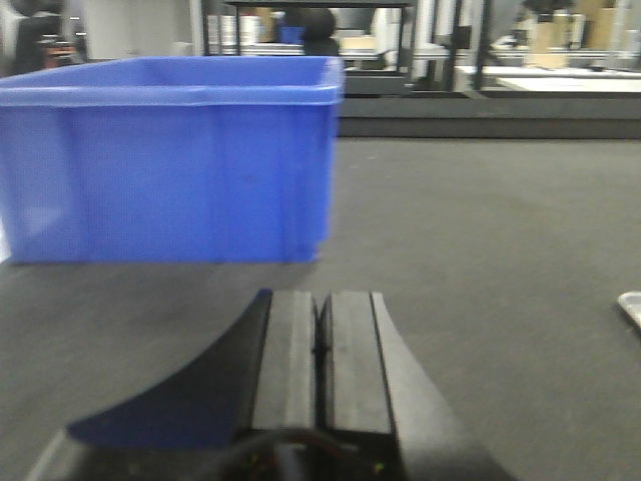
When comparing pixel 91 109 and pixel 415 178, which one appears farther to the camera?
pixel 415 178

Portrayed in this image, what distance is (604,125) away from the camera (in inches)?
40.72

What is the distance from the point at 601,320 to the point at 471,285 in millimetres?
104

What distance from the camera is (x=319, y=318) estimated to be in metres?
0.108

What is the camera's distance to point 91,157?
432 millimetres

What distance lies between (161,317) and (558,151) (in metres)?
0.814

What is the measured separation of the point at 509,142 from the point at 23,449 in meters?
0.968

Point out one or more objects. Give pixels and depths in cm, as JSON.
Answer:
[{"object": "tray", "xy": [631, 308], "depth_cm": 40.9}]

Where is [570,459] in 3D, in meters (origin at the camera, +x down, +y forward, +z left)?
(0.131, 0.269, -0.141)

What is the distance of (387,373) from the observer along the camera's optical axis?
0.088 metres

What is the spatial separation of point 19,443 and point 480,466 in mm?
291

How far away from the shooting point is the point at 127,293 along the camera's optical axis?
433 millimetres

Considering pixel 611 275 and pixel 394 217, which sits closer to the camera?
pixel 611 275

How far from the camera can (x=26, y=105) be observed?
0.411 metres

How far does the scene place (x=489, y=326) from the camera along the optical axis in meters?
0.391

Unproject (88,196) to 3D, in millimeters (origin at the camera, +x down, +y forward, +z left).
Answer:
(-19, 451, 201)

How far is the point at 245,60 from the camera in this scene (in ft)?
2.514
